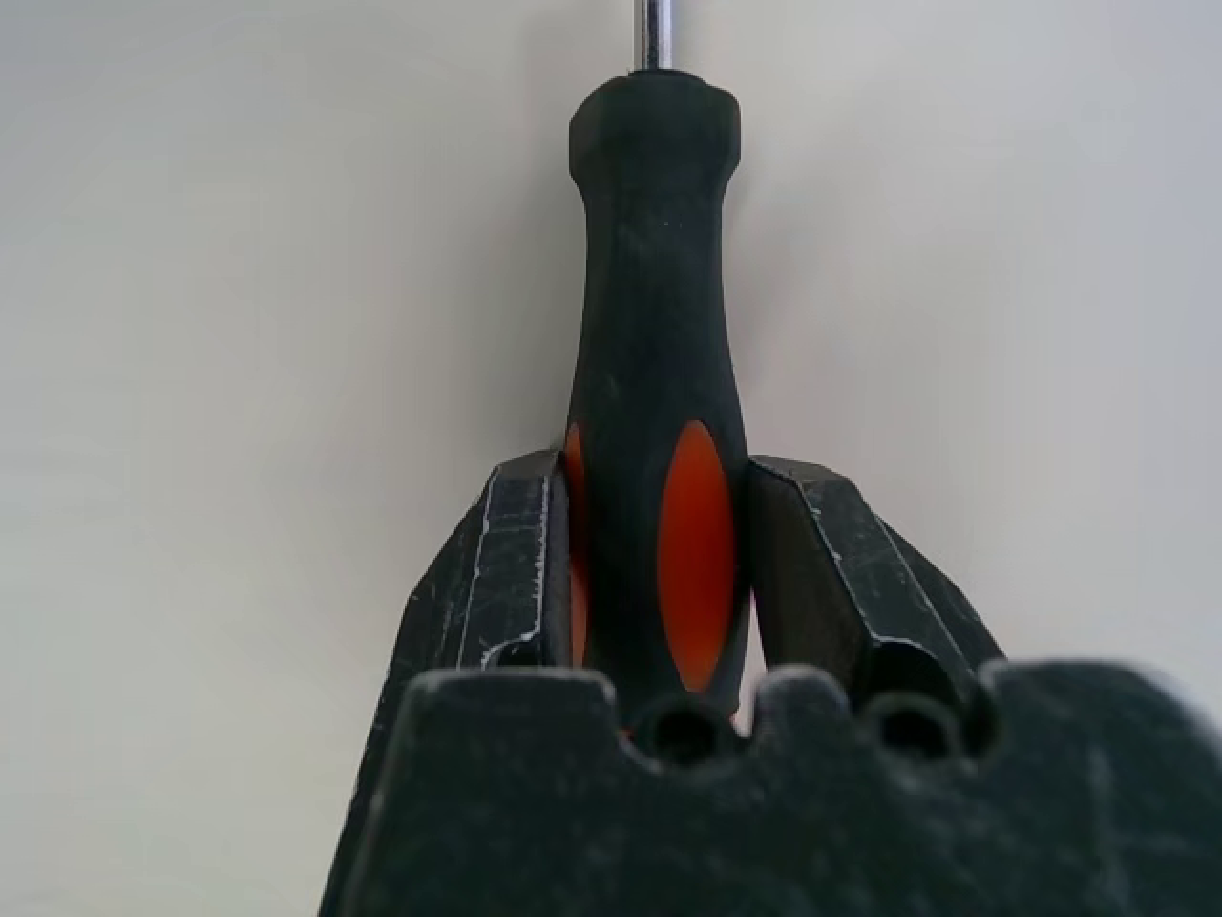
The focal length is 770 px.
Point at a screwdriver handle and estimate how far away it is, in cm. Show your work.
Pixel: (655, 444)
Edges: (570, 396), (735, 394)
Apparent size = √((735 - 570)² + (396 - 394)²) = 165 px
Actual size ≈ 2.1 cm
Distance = focal length · actual size / apparent size = 770 · 2.1 / 165 = 9.8 cm
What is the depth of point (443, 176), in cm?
10.4
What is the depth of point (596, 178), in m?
0.103
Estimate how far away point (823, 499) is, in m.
0.080
